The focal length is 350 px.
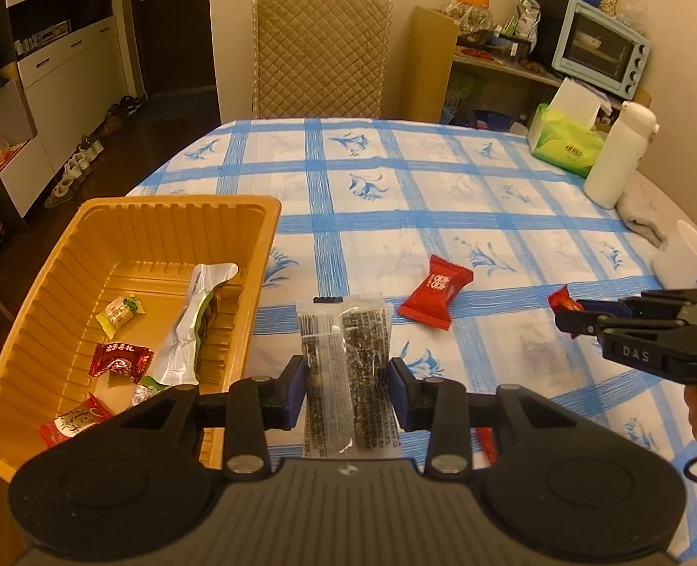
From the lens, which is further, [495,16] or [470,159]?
[495,16]

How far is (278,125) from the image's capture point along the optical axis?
0.510m

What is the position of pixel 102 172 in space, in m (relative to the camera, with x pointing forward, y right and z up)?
(1.687, -1.529, 0.685)

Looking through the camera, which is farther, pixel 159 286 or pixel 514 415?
pixel 159 286

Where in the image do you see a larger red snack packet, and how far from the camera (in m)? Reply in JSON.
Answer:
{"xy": [436, 293], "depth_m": 0.289}

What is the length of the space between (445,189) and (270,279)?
10.07 inches

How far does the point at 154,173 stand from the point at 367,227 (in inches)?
12.21

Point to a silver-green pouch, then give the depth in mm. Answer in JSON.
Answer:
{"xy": [194, 325], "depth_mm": 248}

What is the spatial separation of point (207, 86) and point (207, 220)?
289.1cm

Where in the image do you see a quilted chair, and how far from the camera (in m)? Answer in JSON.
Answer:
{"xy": [320, 50], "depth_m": 0.913}

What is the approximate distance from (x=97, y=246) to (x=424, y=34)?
3.719ft

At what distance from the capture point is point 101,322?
26.0 centimetres

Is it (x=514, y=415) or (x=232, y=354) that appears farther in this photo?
(x=232, y=354)

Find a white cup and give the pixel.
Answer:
(681, 255)

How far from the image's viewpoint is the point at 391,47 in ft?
3.557

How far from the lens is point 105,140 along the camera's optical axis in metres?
1.934

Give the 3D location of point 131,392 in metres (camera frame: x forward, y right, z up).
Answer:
(0.232, -0.176, -0.089)

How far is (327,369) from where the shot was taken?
0.486 feet

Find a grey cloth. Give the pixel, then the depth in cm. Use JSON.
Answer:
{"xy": [641, 218], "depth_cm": 41.0}

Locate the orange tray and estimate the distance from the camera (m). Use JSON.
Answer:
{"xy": [180, 209], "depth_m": 0.282}

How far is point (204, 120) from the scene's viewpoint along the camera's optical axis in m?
2.079

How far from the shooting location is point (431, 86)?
3.115ft

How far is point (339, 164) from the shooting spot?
1.458 feet
